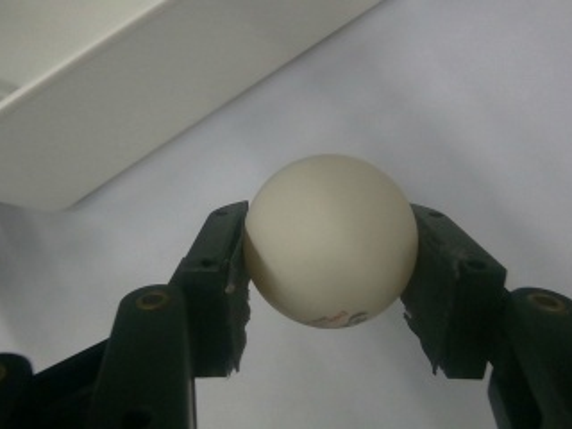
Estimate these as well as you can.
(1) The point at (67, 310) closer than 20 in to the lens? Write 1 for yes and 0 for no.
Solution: 1
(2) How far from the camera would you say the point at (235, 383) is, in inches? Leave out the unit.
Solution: 8
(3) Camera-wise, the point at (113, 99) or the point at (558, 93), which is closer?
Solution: point at (113, 99)
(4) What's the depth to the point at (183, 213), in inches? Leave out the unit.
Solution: 9
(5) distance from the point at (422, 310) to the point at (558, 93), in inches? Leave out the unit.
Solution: 8
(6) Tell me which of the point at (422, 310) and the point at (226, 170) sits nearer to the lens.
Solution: point at (422, 310)
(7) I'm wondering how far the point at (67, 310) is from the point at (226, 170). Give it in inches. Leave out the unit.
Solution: 5
